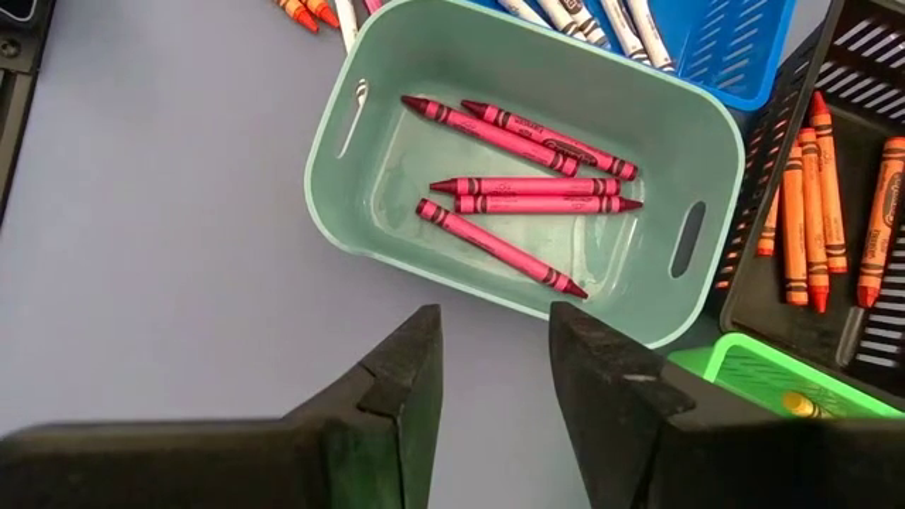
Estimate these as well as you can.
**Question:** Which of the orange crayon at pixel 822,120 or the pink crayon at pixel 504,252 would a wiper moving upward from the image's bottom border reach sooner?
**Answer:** the pink crayon

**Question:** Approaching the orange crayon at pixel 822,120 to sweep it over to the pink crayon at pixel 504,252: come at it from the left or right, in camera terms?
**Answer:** right

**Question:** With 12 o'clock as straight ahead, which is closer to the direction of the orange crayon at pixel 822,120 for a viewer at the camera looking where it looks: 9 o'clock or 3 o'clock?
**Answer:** 3 o'clock

